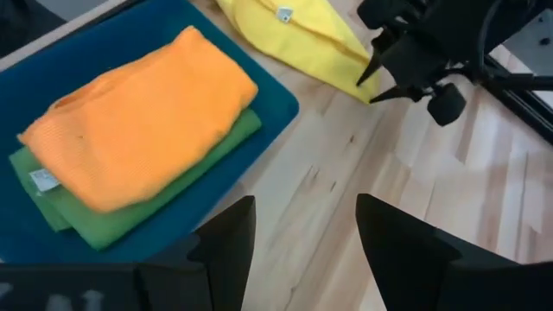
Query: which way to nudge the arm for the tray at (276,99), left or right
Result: Left!
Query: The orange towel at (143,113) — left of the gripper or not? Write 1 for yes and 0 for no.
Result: 1
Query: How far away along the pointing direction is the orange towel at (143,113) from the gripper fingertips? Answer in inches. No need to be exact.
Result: Approximately 6 inches.
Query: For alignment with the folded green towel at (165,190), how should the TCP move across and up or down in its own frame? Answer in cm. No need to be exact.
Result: Move 12 centimeters to the left and 6 centimeters down.
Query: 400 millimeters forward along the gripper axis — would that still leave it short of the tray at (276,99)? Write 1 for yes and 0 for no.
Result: 0
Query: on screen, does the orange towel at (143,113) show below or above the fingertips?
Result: The orange towel at (143,113) appears above the fingertips in the image.
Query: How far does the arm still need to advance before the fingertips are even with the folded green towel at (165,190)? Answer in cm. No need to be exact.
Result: Roughly 14 centimeters.
